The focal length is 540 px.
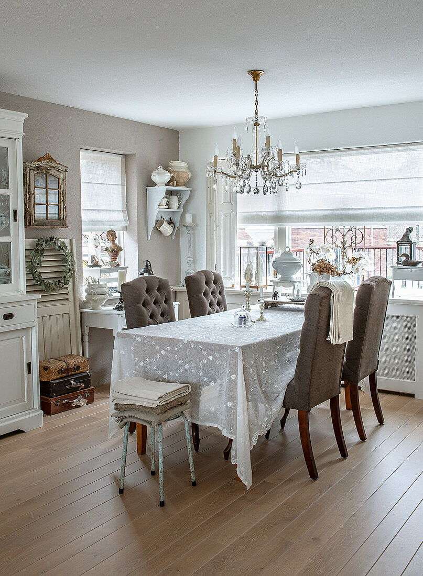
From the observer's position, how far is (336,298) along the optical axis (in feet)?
9.68

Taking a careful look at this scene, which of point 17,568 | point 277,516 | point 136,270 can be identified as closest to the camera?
point 17,568

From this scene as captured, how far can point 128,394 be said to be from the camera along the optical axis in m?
2.76

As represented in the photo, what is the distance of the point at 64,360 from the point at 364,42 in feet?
10.4

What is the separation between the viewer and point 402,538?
2.39 meters

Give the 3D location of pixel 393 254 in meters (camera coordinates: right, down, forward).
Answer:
(1.68, -0.31, 4.96)

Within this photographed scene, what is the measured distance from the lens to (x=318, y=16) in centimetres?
273

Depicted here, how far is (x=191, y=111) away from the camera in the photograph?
4.88m

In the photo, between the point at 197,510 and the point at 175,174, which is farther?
the point at 175,174

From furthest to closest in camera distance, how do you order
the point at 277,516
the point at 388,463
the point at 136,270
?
the point at 136,270 > the point at 388,463 > the point at 277,516

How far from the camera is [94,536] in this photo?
240cm

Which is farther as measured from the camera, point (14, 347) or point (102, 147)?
point (102, 147)

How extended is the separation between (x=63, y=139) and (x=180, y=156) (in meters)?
1.62

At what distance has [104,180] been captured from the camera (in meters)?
5.18

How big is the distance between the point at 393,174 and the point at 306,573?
11.8ft

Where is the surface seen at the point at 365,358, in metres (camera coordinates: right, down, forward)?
(1.01, 0.47, 3.54)

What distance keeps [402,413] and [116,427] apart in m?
2.19

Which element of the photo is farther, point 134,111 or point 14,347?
point 134,111

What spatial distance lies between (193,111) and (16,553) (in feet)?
12.5

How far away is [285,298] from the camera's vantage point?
15.7 feet

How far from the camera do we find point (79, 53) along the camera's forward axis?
325 centimetres

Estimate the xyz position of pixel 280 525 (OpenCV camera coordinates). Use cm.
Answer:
(32, 110, 250)

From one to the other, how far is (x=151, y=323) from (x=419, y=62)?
2.46 meters
